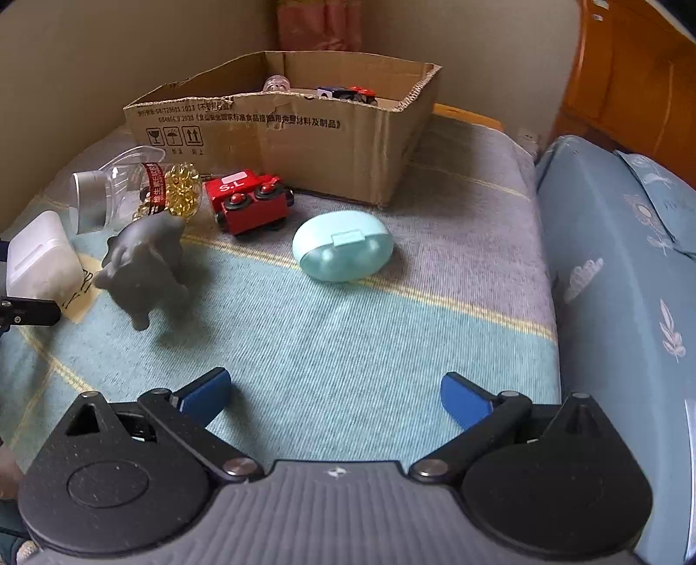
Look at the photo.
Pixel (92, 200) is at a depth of 139 mm.
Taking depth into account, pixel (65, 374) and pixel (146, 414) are 133 mm apart.
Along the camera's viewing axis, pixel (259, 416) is 140 mm out.
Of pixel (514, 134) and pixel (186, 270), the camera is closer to pixel (186, 270).
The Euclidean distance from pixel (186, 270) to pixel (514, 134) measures 1227 mm.
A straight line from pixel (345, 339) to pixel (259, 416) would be 58 mm long.
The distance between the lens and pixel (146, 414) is 75 mm.
